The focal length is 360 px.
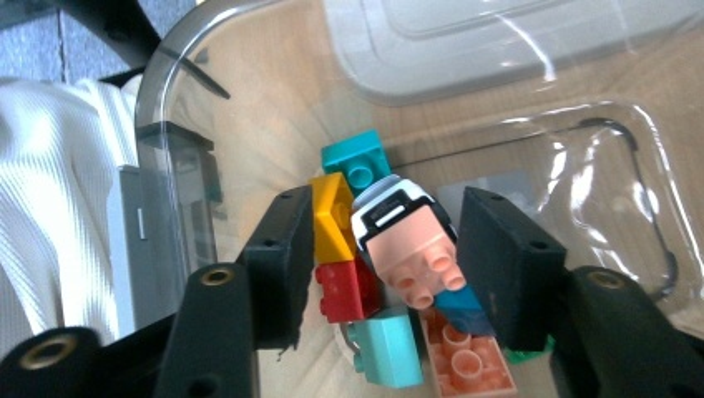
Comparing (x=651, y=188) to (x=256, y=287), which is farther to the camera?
(x=651, y=188)

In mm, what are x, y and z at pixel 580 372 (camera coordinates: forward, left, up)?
(63, -40, -31)

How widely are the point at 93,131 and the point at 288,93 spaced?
5.82 inches

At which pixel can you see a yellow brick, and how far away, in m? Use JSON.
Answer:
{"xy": [332, 221], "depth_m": 0.161}

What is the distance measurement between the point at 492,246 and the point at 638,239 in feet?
0.54

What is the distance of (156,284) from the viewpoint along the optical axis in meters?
0.11

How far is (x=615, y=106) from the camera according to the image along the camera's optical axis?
8.06 inches

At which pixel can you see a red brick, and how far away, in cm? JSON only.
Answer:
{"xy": [349, 291], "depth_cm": 17.2}

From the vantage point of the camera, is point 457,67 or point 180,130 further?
point 457,67

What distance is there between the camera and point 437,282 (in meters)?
0.15

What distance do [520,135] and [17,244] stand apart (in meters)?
0.30

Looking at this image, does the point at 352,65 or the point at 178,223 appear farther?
the point at 352,65

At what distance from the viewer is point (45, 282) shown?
209 millimetres

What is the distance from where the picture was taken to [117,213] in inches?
4.39

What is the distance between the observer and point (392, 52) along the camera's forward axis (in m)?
0.22

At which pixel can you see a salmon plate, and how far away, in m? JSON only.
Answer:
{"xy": [465, 367], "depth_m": 0.158}

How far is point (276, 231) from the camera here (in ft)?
0.25

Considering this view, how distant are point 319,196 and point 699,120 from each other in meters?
0.21

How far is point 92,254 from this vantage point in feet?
0.72

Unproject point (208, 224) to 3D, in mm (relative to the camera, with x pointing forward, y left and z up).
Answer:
(111, 44, -8)
